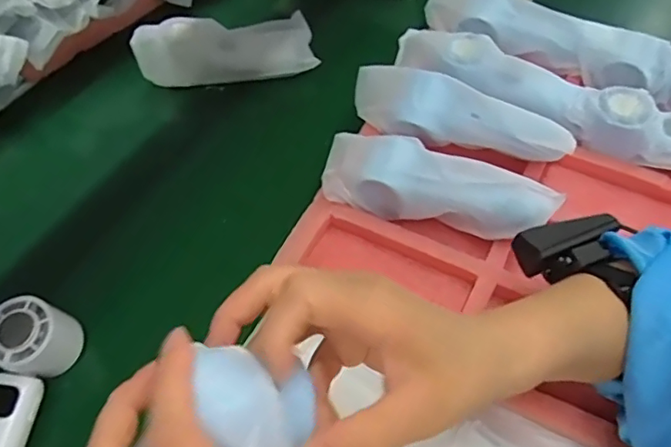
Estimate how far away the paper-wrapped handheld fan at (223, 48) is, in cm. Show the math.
Opposite edges: (132, 53), (311, 38)
True span ≈ 20.3 cm
Span in the image = √((311 − 132)² + (53 − 38)²) = 180 px
Focal length ≈ 560 px
Depth = focal length × true span / span in the image = 560 × 20.3 / 180 = 63.2 cm
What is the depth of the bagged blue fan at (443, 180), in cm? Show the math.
Opposite edges: (329, 152), (544, 223)
True span ≈ 19.9 cm
Span in the image = √((544 − 329)² + (223 − 152)²) = 226 px
Depth = focal length × true span / span in the image = 560 × 19.9 / 226 = 49.3 cm
